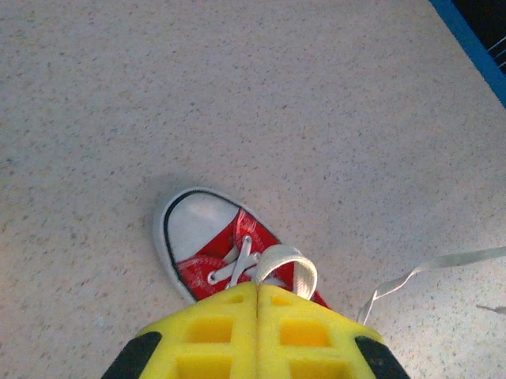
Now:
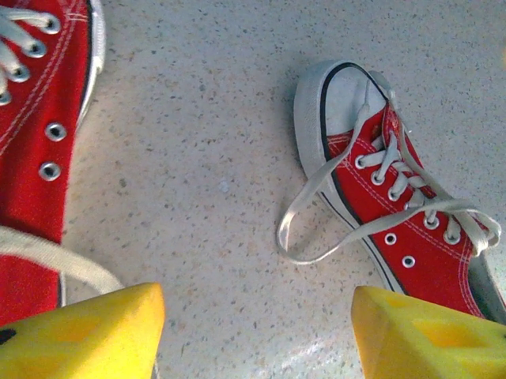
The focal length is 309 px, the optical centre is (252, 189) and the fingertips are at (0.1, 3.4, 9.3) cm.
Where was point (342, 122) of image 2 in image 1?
[188, 247]
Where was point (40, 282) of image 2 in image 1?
out of view
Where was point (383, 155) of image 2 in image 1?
[233, 267]
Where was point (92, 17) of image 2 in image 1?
out of view
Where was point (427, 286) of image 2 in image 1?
out of view
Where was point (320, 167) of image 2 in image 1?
[181, 289]
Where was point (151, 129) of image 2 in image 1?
[25, 288]
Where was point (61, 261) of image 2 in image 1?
out of view
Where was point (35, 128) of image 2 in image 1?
out of view
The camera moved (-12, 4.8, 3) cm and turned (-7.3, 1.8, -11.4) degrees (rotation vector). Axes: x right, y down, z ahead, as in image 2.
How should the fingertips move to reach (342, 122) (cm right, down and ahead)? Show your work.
In image 1: (188, 247)
Lens distortion: small
Corrected for the turn = (188, 247) rotated by (7.3, -1.8, 11.4) degrees = (172, 193)
Parallax in x = 172 - 342 = -170 px
Pixels from centre = 172 - 252 = -80 px
Depth = (focal length * move right - pixels from centre * move ahead) / parallax = (309 * (-12) - (-80) * 3) / (-170) = (-3708 - (-240)) / (-170) = -3468 / (-170) = 20.4 cm
Right of the camera = (x - centre x) * depth / focal length = (342 - 252) * 20.4 / 309 = 5.9 cm
Down from the camera = (y - centre y) * depth / focal length = (122 - 189) * 20.4 / 309 = -4.4 cm
From the fingertips = (right, down, depth) - fingertips = (5.9, -4.4, 20.4) - (0.1, 3.4, 9.3) = (5.8, -7.8, 11.1) cm
Would closing now pinch that exact spot? no
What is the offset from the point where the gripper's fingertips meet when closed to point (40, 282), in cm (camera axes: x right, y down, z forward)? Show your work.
In image 1: out of view, so can't triangulate
Estimated depth ≈ 13.1 cm
Right of the camera = (x - centre x) * depth / focal length = (40 - 252) * 13.1 / 309 = -9.0 cm
Down from the camera = (y - centre y) * depth / focal length = (282 - 189) * 13.1 / 309 = 3.9 cm
From the fingertips = (right, down, depth) - fingertips = (-9.0, 3.9, 13.1) - (0.1, 3.4, 9.3) = (-9.1, 0.5, 3.8) cm
Would closing now pinch that exact spot? no
